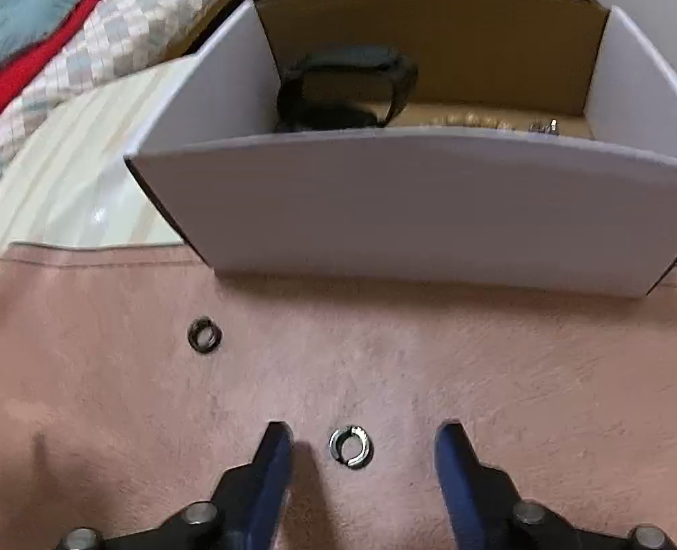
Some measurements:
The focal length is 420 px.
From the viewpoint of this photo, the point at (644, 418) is four inches away.
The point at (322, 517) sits four inches from the camera.
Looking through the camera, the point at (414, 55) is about seven inches away.
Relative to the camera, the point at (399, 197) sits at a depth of four inches.
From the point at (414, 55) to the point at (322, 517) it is eight inches.
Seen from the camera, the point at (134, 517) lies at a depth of five inches.
